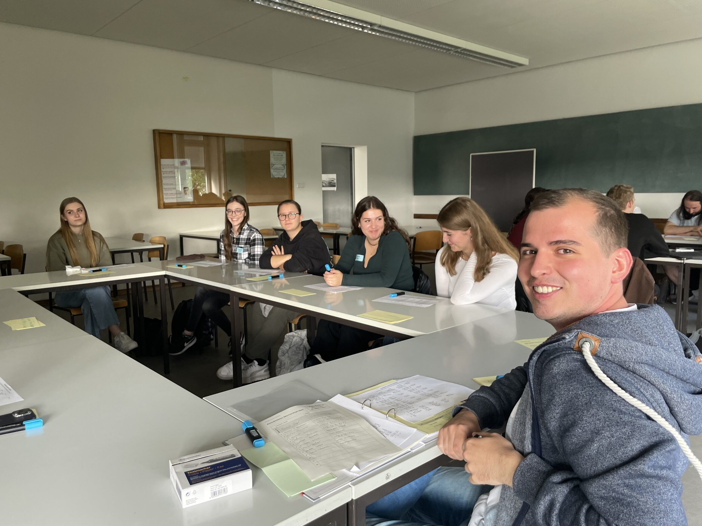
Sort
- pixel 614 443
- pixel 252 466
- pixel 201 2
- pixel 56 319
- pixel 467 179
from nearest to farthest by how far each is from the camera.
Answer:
1. pixel 614 443
2. pixel 252 466
3. pixel 56 319
4. pixel 201 2
5. pixel 467 179

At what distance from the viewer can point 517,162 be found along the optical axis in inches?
320

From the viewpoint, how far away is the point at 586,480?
0.78m

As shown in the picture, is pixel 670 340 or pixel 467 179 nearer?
pixel 670 340

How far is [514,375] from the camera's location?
50.0 inches

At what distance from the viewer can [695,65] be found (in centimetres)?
637

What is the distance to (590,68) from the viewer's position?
7.23 meters

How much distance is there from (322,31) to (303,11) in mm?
839

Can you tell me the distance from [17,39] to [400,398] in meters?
6.20

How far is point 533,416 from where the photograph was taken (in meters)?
0.94

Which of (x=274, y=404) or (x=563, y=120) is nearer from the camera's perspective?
(x=274, y=404)

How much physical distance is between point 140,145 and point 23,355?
526 cm

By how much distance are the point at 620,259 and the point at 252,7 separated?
5061 millimetres

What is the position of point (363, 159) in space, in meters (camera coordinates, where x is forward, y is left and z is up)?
(9.07, -0.22, 1.84)

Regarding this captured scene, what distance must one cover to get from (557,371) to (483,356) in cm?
87

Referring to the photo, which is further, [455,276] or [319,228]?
[319,228]

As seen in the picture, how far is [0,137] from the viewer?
546 cm

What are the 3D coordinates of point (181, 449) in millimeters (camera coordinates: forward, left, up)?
(1081, 359, -396)

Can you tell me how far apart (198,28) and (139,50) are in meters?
1.10

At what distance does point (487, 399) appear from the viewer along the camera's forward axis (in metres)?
1.19

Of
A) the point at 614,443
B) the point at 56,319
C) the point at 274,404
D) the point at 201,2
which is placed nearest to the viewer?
the point at 614,443

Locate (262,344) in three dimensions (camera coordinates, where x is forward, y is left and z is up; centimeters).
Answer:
(353, 61, -57)

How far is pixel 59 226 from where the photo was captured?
5.91 metres
